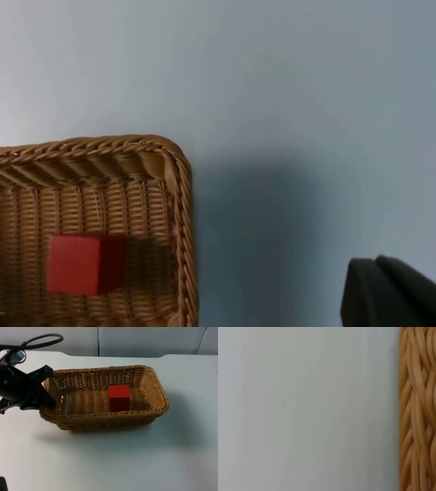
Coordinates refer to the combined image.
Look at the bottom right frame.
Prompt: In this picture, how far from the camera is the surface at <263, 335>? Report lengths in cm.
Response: 14.5 centimeters

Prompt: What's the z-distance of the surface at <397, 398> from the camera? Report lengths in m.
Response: 0.180 meters

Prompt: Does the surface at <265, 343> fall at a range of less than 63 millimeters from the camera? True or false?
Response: false

